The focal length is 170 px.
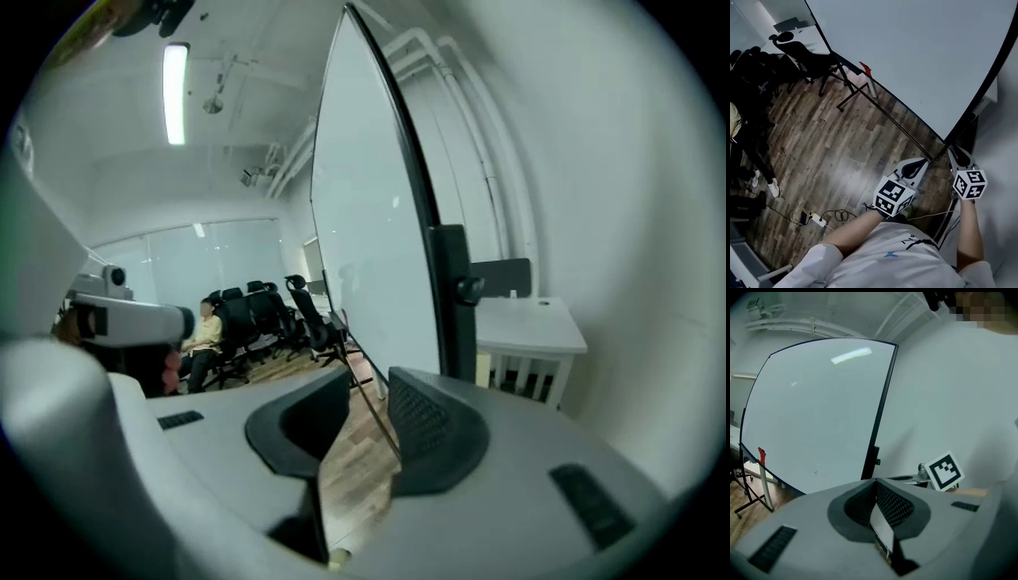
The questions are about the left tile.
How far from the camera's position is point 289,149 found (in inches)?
72.33

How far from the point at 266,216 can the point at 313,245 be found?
1077mm

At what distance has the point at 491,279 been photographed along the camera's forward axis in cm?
96.1

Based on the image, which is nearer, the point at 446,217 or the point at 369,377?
the point at 446,217

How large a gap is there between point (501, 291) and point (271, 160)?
3198 mm

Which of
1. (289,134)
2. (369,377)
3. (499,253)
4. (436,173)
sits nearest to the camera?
(499,253)

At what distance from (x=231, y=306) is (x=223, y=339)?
29.64 inches

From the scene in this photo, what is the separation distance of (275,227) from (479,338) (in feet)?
10.996

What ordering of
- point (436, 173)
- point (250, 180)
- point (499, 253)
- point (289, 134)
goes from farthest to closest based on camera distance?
point (250, 180) > point (289, 134) > point (436, 173) > point (499, 253)

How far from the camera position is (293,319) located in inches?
81.73

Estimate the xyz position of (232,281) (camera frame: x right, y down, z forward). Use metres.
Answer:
(-2.169, -0.084, 2.393)

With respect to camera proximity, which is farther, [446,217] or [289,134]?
[289,134]

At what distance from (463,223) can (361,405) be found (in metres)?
1.658

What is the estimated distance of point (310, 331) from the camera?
1.606 meters

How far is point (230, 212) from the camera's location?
230.4 centimetres

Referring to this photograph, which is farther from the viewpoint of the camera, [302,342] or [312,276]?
[312,276]

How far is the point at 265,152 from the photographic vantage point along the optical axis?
230.9cm

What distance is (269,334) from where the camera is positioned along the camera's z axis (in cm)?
233.0

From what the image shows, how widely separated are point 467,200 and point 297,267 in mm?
2960

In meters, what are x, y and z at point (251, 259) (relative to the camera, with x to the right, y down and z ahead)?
(-1.955, -0.476, 2.591)

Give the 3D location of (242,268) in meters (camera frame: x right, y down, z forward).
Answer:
(-2.062, -0.294, 2.491)

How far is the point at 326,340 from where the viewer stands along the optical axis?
5.032 ft

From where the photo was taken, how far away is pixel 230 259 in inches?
92.51
